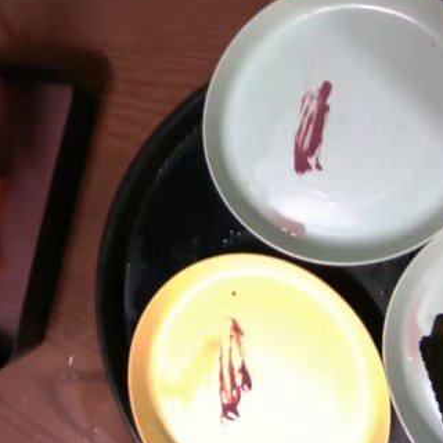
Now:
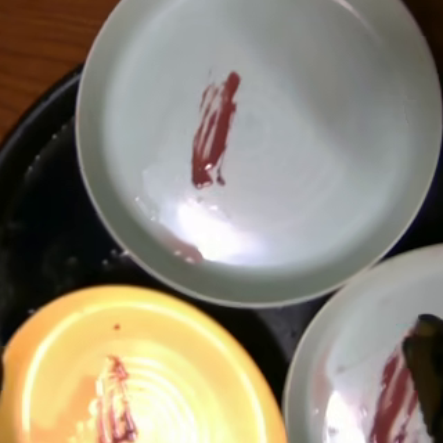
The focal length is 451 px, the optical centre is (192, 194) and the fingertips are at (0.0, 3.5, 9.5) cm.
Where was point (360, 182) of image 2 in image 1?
[441, 154]
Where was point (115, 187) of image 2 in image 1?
[233, 178]
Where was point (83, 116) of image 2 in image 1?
[208, 125]
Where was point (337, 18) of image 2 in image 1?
[411, 33]
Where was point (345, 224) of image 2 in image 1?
[430, 191]
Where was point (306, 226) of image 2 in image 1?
[396, 196]
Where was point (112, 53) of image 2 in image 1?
[229, 75]
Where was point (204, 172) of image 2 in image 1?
[304, 161]
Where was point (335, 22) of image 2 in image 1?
[410, 36]
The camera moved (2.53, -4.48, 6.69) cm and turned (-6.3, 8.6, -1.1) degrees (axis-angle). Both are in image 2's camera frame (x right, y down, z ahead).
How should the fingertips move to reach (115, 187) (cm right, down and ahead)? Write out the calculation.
Match in image 1: (233, 178)
Lens distortion: small
With the camera's turn undone = (233, 178) rotated by (6.3, -8.6, 1.1) degrees = (166, 128)
Shift in y = 128 - 187 = -59 px
Pixels from centre = 128 - 194 = -66 px
Depth = (focal length · move down - pixels from centre · move ahead) / shift = (451 · (-4.48) - (-66) · 6.69) / (-59) = (-2020.48 - (-441.54)) / (-59) = -1578.94 / (-59) = 26.8 cm
Right of the camera = (x - centre x) · depth / focal length = (115 - 192) · 26.8 / 451 = -4.6 cm
Down from the camera = (y - centre y) · depth / focal length = (187 - 194) · 26.8 / 451 = -0.4 cm
Offset = (right, down, depth) - fingertips = (-4.6, -0.4, 26.8) - (0.0, 3.5, 9.5) = (-4.6, -3.9, 17.3) cm
Between the fingers? no
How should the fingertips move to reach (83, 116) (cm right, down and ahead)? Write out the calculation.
Match in image 1: (208, 125)
Lens distortion: small
With the camera's turn undone = (208, 125) rotated by (6.3, -8.6, 1.1) degrees = (141, 72)
Shift in x = 141 - 83 = 58 px
Pixels from centre = 141 - 192 = -51 px
Depth = (focal length · move right - pixels from centre · move ahead) / shift = (451 · 2.53 - (-51) · 6.69) / 58 = (1141.03 - (-341.19)) / 58 = 1482.22 / 58 = 25.6 cm
Right of the camera = (x - centre x) · depth / focal length = (83 - 192) · 25.6 / 451 = -6.2 cm
Down from the camera = (y - centre y) · depth / focal length = (116 - 194) · 25.6 / 451 = -4.4 cm
Offset = (right, down, depth) - fingertips = (-6.2, -4.4, 25.6) - (0.0, 3.5, 9.5) = (-6.2, -7.9, 16.1) cm
Between the fingers? no
